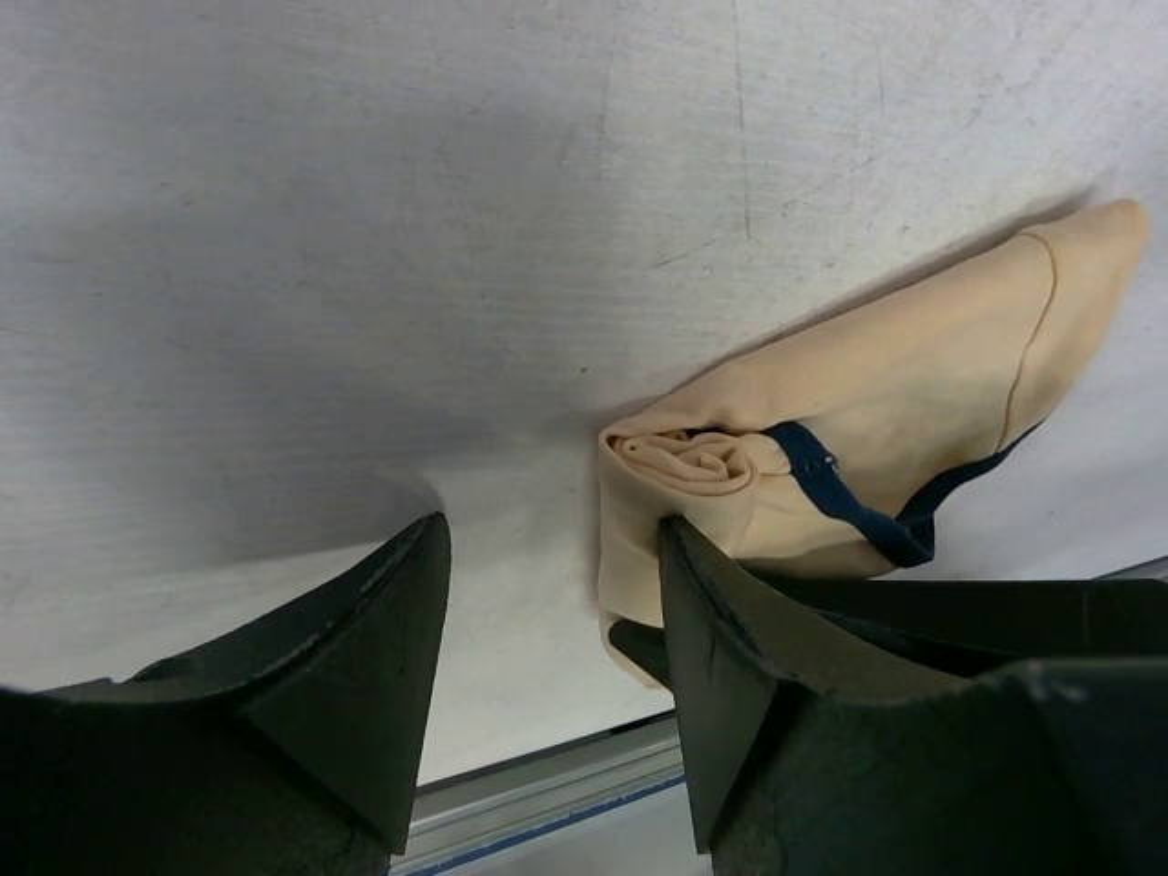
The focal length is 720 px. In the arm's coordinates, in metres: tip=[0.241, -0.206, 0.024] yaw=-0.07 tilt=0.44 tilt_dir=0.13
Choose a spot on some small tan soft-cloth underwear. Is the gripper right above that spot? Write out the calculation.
Small tan soft-cloth underwear: at (915, 387)
Going straight down, the gripper lands at: (533, 486)
Error right in the image ≈ 0.095 m
Error up in the image ≈ 0.004 m
Image right, in the arm's axes = (cos(yaw), sin(yaw)) = (cos(-0.07), sin(-0.07)) = (0.998, -0.070)
Image up, in the arm's axes = (-sin(yaw), cos(yaw)) = (0.070, 0.998)
Move = error right · image right + error up · image up = 0.095 · (0.998, -0.070) + 0.004 · (0.070, 0.998) = (0.095, -0.003) m
Target = tip + move = (0.241, -0.206) + (0.095, -0.003) = (0.336, -0.209) m
Length of the move = √(0.095² + (-0.003)²) = 0.095 m
Lined up (within 0.02 m)? 0.095 ≥ 0.02, so no
